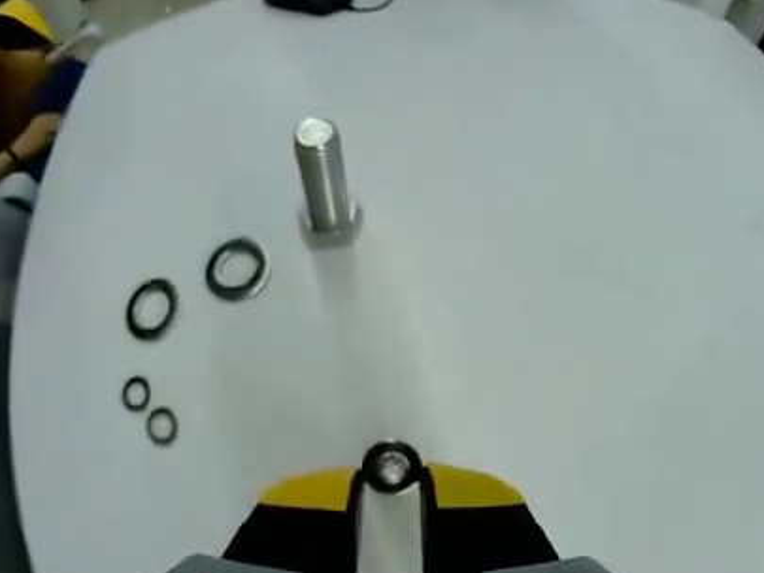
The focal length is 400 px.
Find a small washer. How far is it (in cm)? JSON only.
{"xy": [242, 245], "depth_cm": 20.9}
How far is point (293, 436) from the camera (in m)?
0.167
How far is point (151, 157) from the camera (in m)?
0.245
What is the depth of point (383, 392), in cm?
17.5
